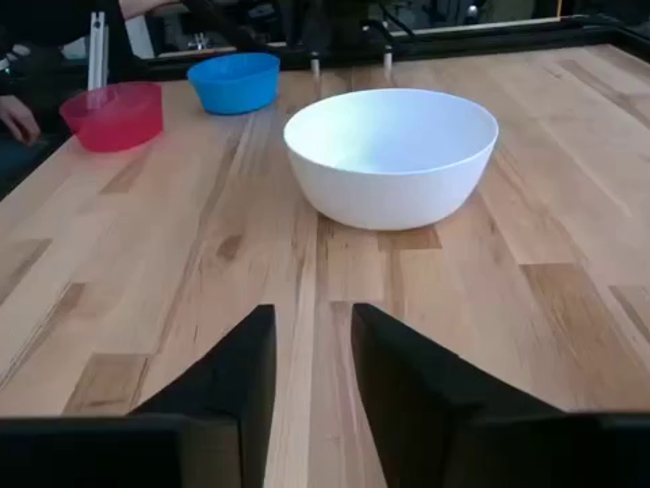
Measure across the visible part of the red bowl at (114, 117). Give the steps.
Real span ≈ 10.5 cm
Opposite edges: (71, 129), (161, 106)
Span in pixels = √((161 − 71)² + (129 − 106)²) = 93 px
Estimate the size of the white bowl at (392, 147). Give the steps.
Real span ≈ 13.4 cm
Opposite edges: (291, 159), (488, 159)
Span in pixels = 488 − 291 = 197 px
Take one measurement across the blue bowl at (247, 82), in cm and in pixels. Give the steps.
Real span ≈ 10.4 cm
Opposite edges: (196, 90), (278, 77)
Span in pixels = √((278 − 196)² + (90 − 77)²) = 83 px
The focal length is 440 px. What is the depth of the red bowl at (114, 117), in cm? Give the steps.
Depth = focal length × real span / span in pixels = 440 × 10.5 / 93 = 49.7 cm
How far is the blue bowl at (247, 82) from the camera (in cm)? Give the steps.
Depth = focal length × real span / span in pixels = 440 × 10.4 / 83 = 55.1 cm
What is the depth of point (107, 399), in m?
0.238
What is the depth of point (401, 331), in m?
0.087
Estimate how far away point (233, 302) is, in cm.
28.8
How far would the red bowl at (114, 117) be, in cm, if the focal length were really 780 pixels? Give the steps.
Depth = focal length × real span / span in pixels = 780 × 10.5 / 93 = 88.1 cm
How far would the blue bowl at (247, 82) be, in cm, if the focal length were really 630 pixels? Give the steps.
Depth = focal length × real span / span in pixels = 630 × 10.4 / 83 = 78.9 cm
